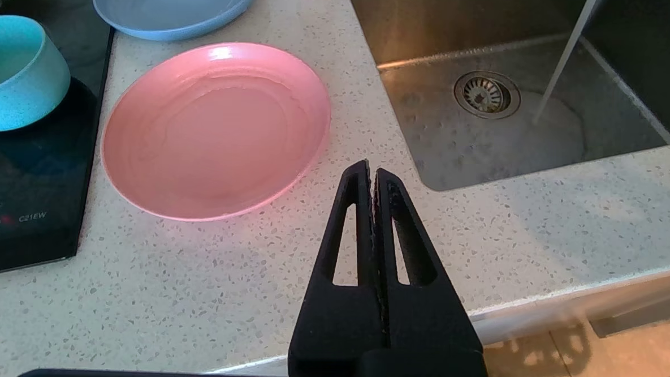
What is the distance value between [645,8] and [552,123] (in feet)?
0.785

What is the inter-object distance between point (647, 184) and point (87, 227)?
47.1 cm

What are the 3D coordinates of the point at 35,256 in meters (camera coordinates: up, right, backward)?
(-0.054, -0.238, -0.286)

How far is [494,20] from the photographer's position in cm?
67.8

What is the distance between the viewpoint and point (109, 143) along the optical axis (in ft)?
1.088

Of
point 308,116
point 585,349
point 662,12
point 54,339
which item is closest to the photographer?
point 54,339

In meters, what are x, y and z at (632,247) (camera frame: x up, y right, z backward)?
(-0.046, 0.230, -0.281)

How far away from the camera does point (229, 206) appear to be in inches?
12.09

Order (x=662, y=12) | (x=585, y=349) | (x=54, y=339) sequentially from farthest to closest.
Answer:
(x=585, y=349)
(x=662, y=12)
(x=54, y=339)

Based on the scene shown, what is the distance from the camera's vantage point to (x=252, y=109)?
376 mm

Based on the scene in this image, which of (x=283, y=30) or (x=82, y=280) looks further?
(x=283, y=30)

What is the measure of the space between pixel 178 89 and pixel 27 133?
15.4 centimetres

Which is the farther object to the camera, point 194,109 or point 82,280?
point 194,109

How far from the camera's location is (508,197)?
307 millimetres

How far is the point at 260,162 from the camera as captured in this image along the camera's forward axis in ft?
1.120

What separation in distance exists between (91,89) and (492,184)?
42.3cm

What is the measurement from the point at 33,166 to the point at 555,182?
473mm

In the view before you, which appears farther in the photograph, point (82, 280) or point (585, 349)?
point (585, 349)

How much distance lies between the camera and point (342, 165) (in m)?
0.332

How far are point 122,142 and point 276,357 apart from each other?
243 mm

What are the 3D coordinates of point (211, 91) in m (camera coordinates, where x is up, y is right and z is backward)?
(0.104, -0.132, -0.392)

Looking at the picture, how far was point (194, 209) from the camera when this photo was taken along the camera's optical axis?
1.005 feet

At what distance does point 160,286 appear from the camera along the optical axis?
0.275 m
